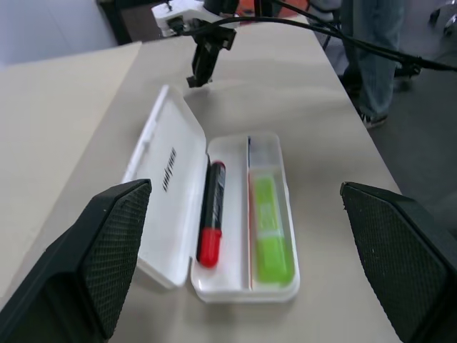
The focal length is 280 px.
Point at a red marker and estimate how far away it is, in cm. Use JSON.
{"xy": [211, 211], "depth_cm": 24.8}
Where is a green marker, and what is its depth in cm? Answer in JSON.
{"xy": [273, 256], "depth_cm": 21.4}
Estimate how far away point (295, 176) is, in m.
0.286
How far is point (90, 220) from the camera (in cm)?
6.7
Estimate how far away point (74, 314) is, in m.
0.060
